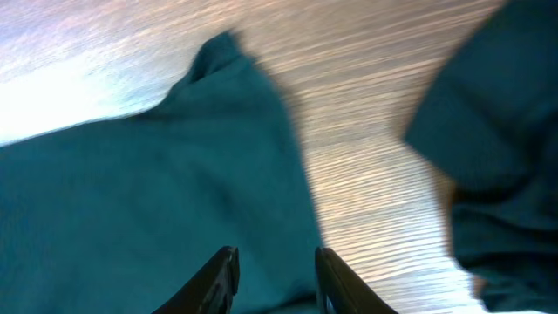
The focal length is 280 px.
Question: Would the surface at x=481, y=37 be more than 24 centimetres from the camera in this shot? Answer yes or no.
Answer: no

Question: Is it the case that the surface at x=354, y=25 is closer to the camera than the surface at x=110, y=248? Answer yes or no.
Answer: yes

Question: Under 30 centimetres from the camera, the surface at x=419, y=23? Answer yes or no.
Answer: yes

